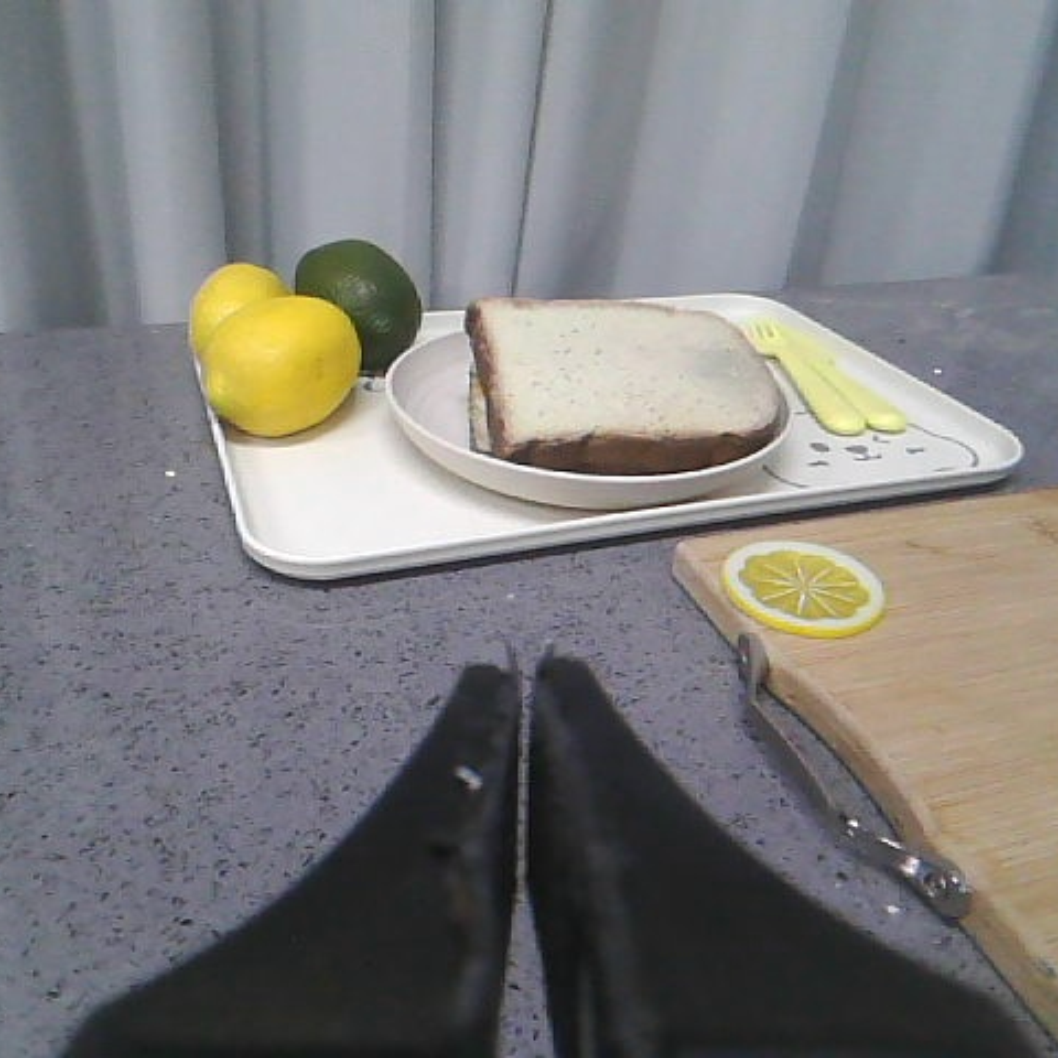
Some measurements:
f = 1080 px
[request] Report the vector from the camera to the bread as three numbers in centimeters, with axes x right, y down, z forward.
[reply] (3.2, -4.2, 48.6)
